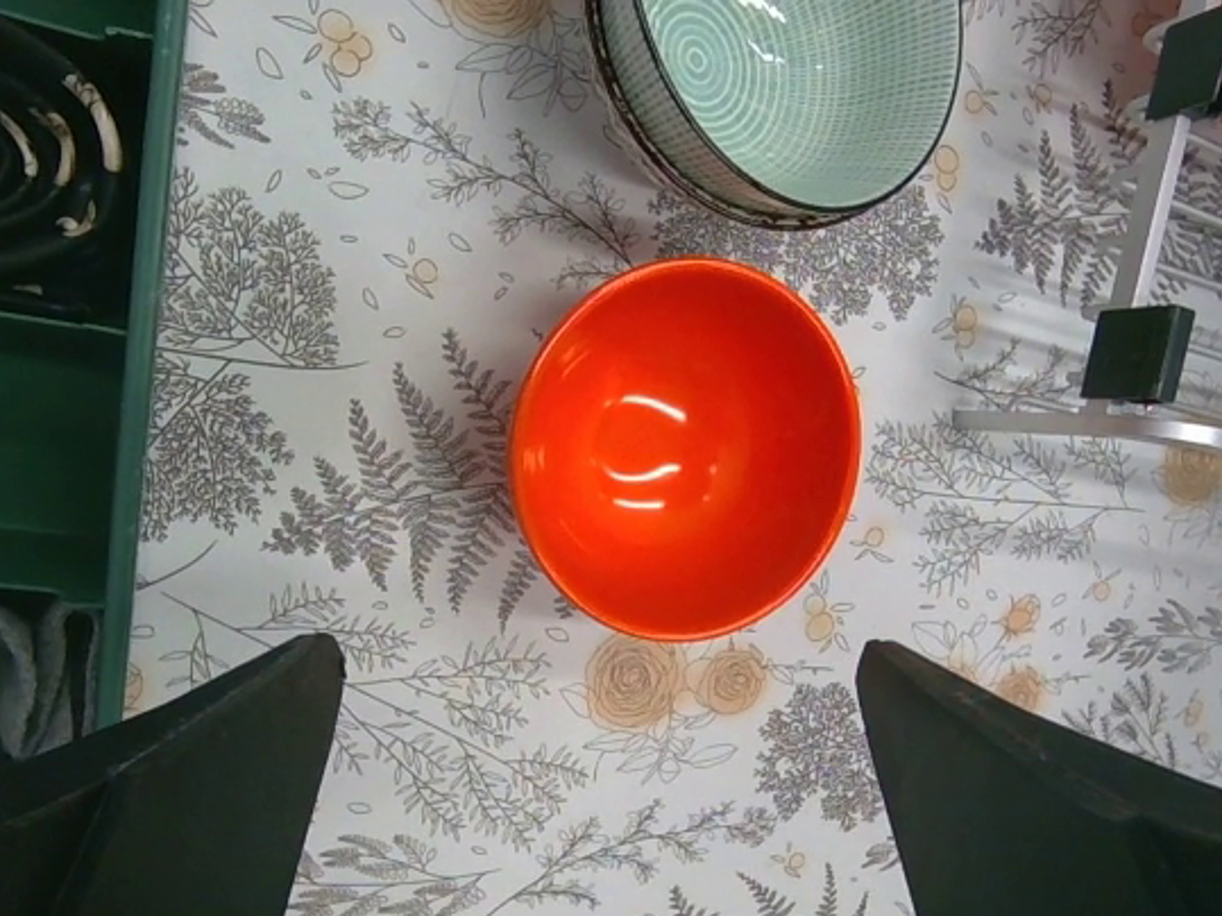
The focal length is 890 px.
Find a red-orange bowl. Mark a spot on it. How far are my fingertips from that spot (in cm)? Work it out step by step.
Where the fingertips would meet: pixel (597, 660), depth ≈ 14.9 cm
Red-orange bowl: pixel (685, 440), depth ≈ 29.2 cm
Forward = object depth - fingertip depth = 29.2 - 14.9 = 14.3 cm
Right of the fingertips ≈ 2.8 cm
Down from the fingertips ≈ -5.5 cm
Total distance = √(forward² + right² + down²) = √(14.3² + 2.8² + (-5.5)²) = 15.6 cm
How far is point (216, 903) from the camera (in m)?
0.104
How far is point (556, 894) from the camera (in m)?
0.336
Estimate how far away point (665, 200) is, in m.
0.300
